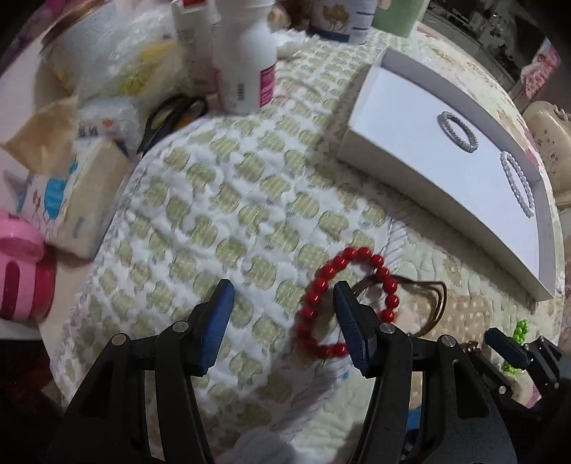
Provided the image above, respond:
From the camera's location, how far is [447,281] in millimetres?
131

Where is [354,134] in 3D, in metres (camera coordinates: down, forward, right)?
(-0.062, 0.123, 0.045)

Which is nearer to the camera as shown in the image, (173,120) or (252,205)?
(252,205)

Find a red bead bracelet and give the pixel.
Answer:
[393,301]

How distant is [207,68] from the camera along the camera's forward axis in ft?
0.480

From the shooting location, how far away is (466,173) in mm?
160

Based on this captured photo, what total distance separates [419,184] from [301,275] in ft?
0.330

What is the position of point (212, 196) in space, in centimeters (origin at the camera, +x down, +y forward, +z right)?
(-2.4, 13.5, -4.5)

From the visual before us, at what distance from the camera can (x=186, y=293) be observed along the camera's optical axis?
0.123 m

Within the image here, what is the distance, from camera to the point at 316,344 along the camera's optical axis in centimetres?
11.4

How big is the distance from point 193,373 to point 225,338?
5.4 centimetres

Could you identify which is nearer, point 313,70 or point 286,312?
point 286,312

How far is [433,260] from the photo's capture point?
13.6cm

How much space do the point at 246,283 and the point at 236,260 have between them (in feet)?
0.050

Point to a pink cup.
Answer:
[18,271]

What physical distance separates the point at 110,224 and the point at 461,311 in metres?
0.284

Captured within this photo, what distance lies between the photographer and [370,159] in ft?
0.442

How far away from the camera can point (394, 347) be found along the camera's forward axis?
0.210 ft

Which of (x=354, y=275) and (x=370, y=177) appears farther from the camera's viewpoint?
(x=370, y=177)
